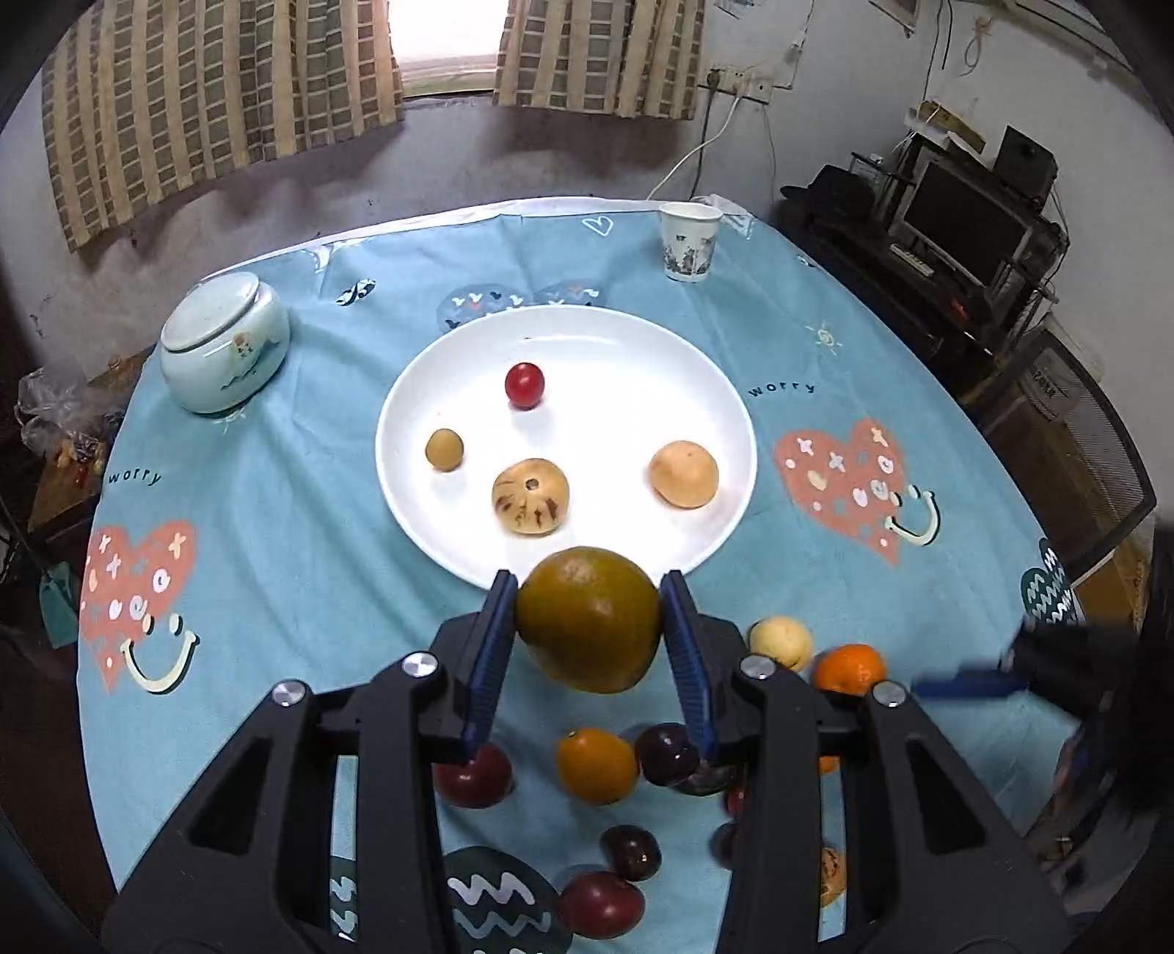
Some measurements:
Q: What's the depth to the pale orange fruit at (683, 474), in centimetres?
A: roughly 27.2 cm
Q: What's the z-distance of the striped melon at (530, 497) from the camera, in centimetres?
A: roughly 24.7 cm
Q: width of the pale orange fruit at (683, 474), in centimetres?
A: roughly 4.6 cm
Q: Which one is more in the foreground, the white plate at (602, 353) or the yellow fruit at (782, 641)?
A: the yellow fruit
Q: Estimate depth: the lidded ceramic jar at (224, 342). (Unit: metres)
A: roughly 0.263 m
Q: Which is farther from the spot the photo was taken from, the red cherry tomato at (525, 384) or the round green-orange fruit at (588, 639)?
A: the red cherry tomato
